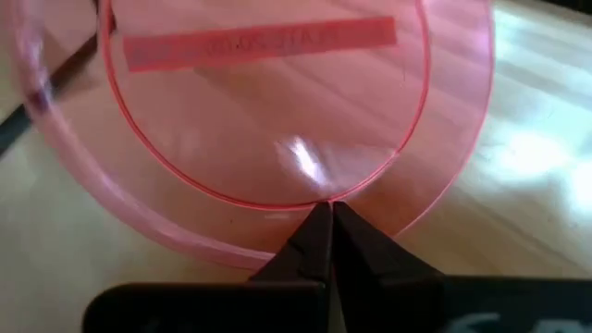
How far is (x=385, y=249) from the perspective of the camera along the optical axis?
0.232 feet

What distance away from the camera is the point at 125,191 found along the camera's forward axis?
0.515 ft

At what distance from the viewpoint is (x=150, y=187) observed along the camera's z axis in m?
0.16

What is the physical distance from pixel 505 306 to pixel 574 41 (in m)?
0.24

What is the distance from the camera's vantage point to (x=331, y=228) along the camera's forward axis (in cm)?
8.7

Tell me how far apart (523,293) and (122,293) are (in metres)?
0.05

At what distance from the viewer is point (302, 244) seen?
73 millimetres

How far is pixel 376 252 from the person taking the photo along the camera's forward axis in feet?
0.23

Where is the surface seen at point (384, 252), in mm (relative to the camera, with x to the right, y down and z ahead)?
(19, 20, 69)

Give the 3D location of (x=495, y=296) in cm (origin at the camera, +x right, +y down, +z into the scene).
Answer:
(2.3, 1.5, 3.5)

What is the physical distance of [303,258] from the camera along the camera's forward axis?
0.218 feet

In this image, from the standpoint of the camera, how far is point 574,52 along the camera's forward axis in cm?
18.3

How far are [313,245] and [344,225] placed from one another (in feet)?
0.05

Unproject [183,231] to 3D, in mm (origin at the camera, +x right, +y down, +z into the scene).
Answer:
(-56, 31, 142)

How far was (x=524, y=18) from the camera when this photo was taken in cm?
20.8

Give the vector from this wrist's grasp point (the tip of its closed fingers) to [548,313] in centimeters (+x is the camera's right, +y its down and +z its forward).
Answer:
(1.9, -0.1, -7.4)

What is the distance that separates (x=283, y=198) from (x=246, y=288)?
11.8cm
